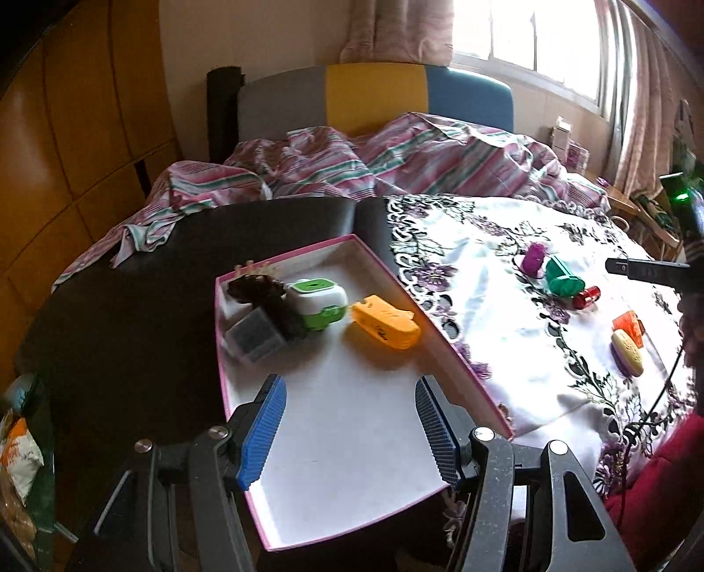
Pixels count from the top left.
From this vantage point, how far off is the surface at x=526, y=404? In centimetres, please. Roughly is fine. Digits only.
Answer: 20
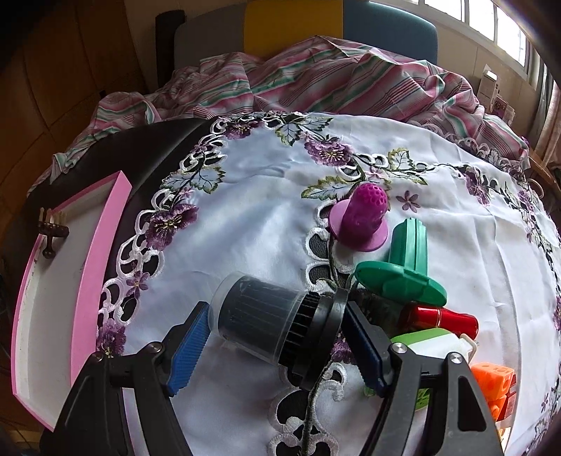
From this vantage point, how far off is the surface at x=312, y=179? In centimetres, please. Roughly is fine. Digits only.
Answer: 21
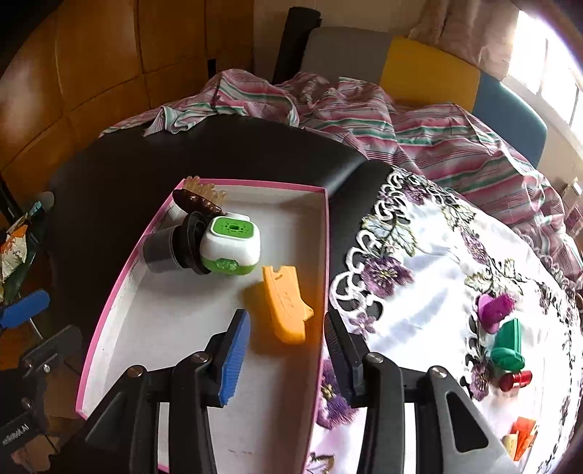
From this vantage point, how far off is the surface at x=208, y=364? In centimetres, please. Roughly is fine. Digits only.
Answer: 7
